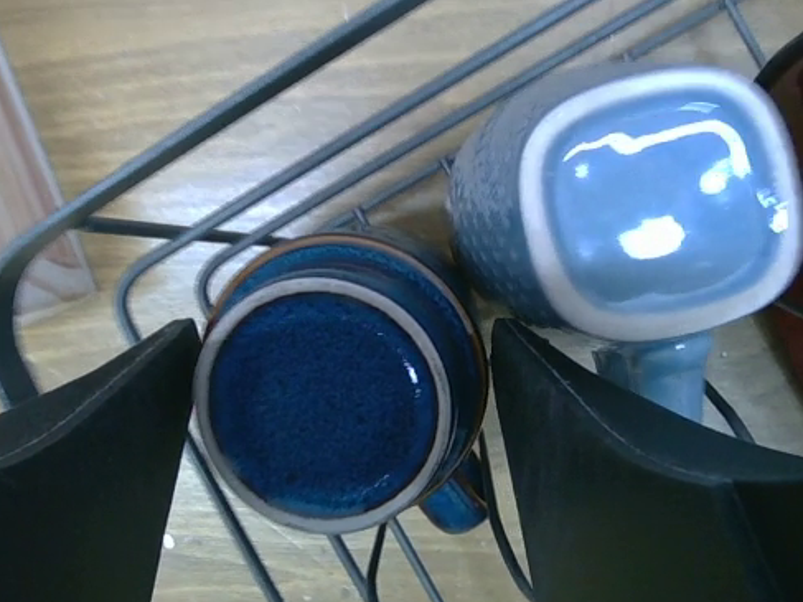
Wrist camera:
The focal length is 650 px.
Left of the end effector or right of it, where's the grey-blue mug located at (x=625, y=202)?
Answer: Right
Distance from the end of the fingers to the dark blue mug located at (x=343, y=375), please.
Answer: 1.0 in
